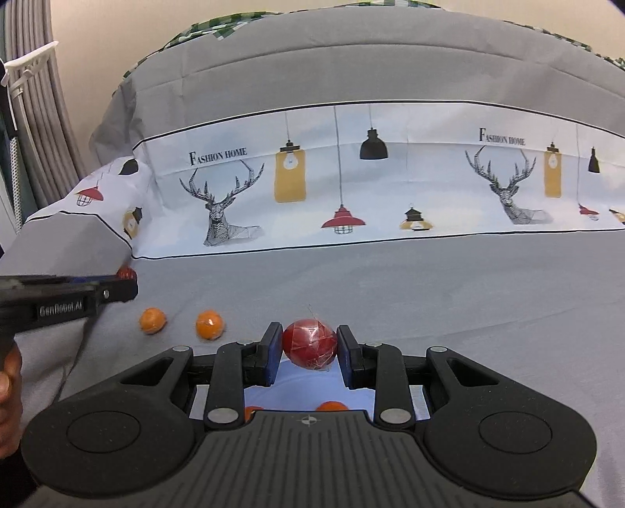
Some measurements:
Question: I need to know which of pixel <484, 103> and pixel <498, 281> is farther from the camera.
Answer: pixel <484, 103>

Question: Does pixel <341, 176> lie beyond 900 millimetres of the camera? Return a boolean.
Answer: false

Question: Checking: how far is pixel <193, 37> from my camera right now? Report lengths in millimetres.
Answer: around 498 millimetres

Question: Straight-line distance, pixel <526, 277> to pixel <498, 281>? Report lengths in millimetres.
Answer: around 57 millimetres

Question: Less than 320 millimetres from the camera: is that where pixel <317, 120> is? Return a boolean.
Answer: false

